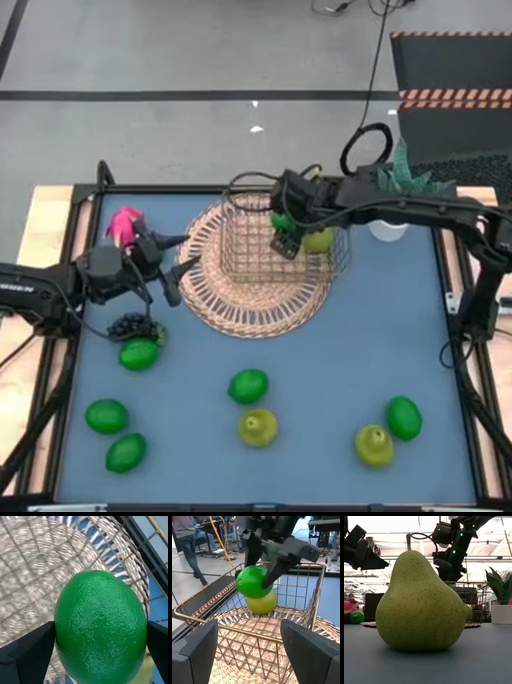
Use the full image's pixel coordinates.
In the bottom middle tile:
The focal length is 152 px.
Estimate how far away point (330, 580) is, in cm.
54.0
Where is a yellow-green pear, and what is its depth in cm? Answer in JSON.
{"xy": [265, 605], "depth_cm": 39.3}
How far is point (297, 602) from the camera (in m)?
0.460
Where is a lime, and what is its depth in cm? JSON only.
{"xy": [252, 581], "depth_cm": 29.2}
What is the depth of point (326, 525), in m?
0.872
